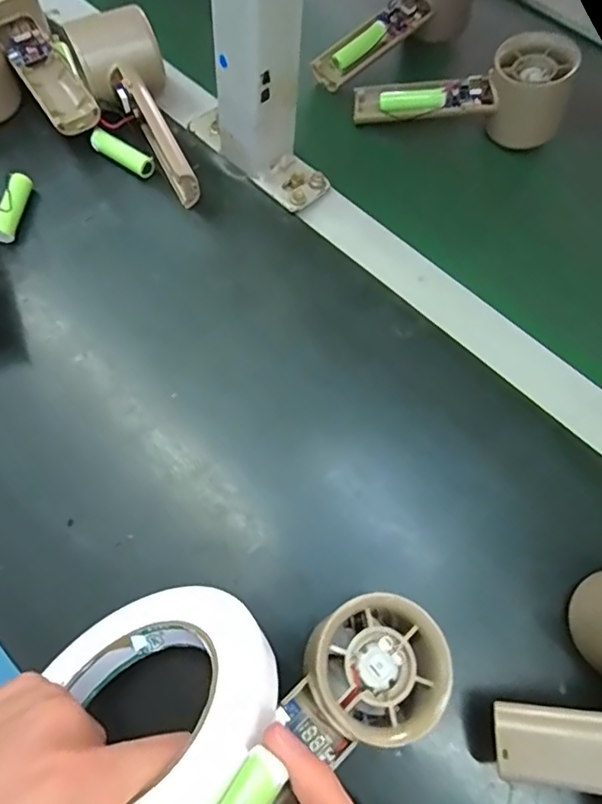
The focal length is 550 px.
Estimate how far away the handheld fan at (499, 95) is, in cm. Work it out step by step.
Edges: (353, 91), (571, 91)
True size ~ 16.6 cm
Size in the image = 571 - 353 = 218 px
Depth = focal length * true size / size in the image = 550 * 16.6 / 218 = 41.9 cm
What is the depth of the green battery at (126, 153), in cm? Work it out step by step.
Edges: (91, 134), (154, 172)
True size ~ 5.3 cm
Size in the image = sqrt((154 - 91)**2 + (172 - 134)**2) = 74 px
Depth = focal length * true size / size in the image = 550 * 5.3 / 74 = 39.4 cm
